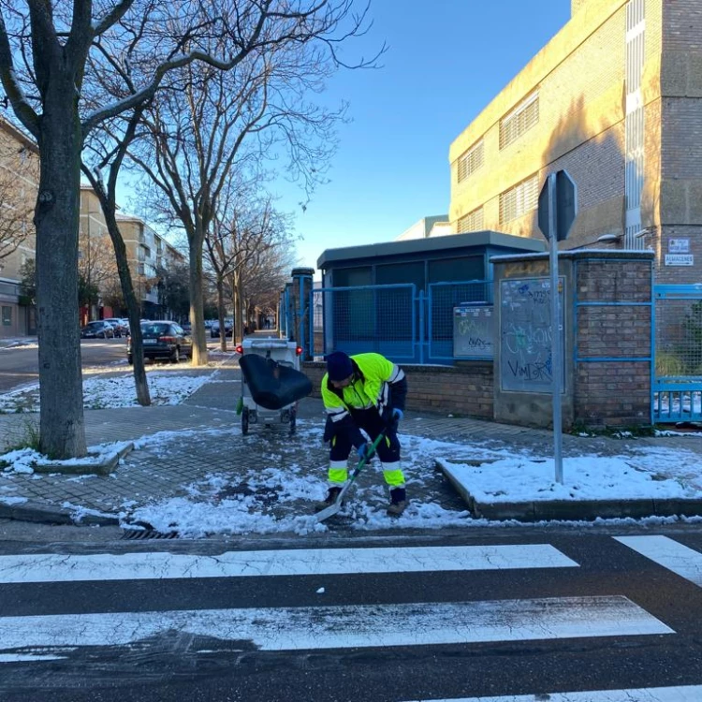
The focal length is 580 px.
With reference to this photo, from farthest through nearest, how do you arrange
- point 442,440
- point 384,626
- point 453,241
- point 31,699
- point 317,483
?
point 453,241, point 442,440, point 317,483, point 384,626, point 31,699

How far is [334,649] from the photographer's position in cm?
307

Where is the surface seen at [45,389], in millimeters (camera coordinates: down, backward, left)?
(430, -6441, 3386)

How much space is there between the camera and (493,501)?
5207 mm

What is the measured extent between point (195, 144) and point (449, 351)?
11546mm

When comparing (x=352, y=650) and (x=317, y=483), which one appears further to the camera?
(x=317, y=483)

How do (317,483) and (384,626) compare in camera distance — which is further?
(317,483)

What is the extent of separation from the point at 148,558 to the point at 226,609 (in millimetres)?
1127

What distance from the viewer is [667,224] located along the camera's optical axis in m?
15.0

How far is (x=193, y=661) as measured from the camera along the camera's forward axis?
2971 millimetres

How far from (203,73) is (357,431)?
959 cm

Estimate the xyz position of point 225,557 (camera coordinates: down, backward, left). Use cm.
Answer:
(155, -438, 95)

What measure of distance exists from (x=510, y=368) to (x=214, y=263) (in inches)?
796

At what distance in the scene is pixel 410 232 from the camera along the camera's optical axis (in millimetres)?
36781

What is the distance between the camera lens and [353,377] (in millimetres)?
4984

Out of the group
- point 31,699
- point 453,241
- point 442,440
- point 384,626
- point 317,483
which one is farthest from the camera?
point 453,241

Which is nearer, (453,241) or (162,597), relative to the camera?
(162,597)

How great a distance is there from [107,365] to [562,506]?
1994 cm

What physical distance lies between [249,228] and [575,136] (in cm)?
1647

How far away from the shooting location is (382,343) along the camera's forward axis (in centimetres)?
1133

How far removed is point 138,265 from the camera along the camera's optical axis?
7125 cm

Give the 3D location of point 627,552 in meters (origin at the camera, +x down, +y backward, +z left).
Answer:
(1.53, -4.41, -2.10)

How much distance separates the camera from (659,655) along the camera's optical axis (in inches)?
117
